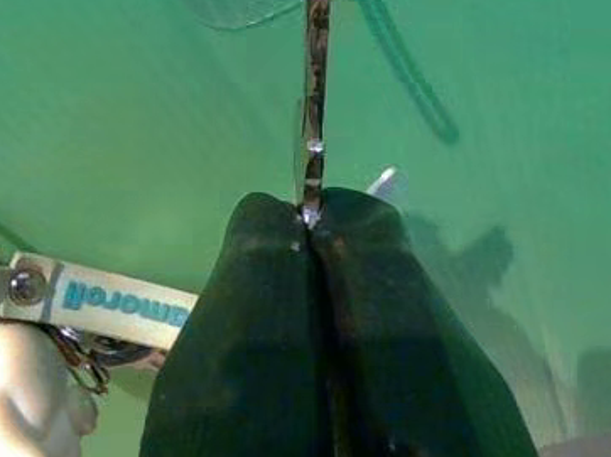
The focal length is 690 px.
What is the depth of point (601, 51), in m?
0.125
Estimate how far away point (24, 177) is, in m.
0.135
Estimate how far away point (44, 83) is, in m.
0.116
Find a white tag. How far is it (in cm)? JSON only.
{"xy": [90, 299], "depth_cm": 16.3}
